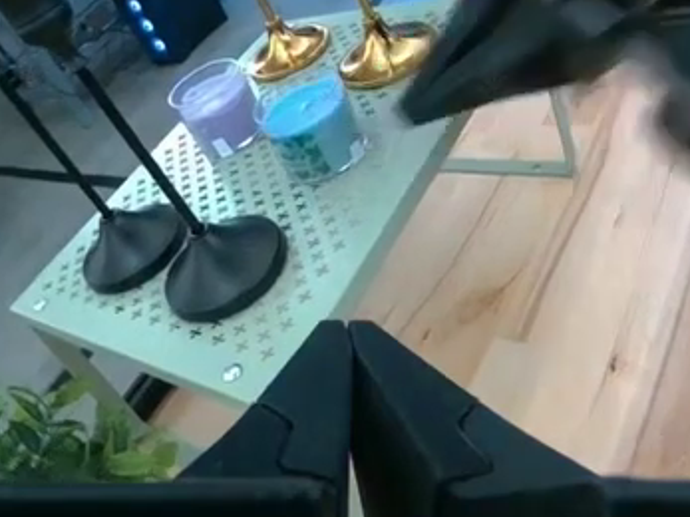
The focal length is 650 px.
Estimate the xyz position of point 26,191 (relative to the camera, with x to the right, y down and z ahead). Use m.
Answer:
(-1.703, -0.356, 3.293)

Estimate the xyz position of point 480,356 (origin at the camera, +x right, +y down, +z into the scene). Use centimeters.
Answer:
(8.7, 6.4, 43.0)

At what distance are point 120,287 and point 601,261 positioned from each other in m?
0.313

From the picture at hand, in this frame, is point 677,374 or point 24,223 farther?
point 24,223

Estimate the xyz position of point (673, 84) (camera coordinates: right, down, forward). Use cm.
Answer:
(11.8, -6.3, 24.1)

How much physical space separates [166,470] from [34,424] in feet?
0.260

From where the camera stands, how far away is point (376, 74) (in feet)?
1.343

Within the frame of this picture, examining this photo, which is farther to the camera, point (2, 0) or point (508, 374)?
point (508, 374)

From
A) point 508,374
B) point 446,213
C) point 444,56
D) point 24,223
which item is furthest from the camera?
point 24,223

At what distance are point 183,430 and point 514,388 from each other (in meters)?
0.245

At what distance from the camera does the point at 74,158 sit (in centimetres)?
339.2

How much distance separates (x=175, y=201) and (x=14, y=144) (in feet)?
13.088

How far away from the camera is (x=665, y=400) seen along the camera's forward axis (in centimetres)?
36.6

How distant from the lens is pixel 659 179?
478 millimetres

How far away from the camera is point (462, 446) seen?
0.066 m

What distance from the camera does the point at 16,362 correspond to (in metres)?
2.228

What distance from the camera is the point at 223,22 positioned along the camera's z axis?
4065 mm

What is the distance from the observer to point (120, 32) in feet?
13.094

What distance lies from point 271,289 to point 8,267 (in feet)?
9.371

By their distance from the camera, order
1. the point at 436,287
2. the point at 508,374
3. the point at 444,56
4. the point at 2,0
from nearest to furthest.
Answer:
the point at 2,0
the point at 444,56
the point at 508,374
the point at 436,287

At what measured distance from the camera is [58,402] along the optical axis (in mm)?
368

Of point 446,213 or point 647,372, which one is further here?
point 446,213

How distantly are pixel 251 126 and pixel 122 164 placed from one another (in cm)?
289.7
